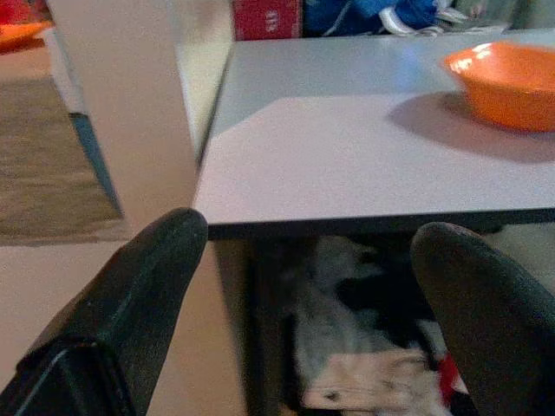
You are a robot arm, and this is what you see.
what depth is point (429, 228) at
Report lengths in inches. Digits only.
Answer: 3.9
Camera distance of point (290, 126), in inches? Digits only.
Answer: 14.6
Estimate how far from the lens point (516, 268) is. Report lengths in inches. Digits only.
Answer: 2.8
I want to know how far point (332, 174) is from the camera. Report lengths in inches. Digits only.
Answer: 11.5
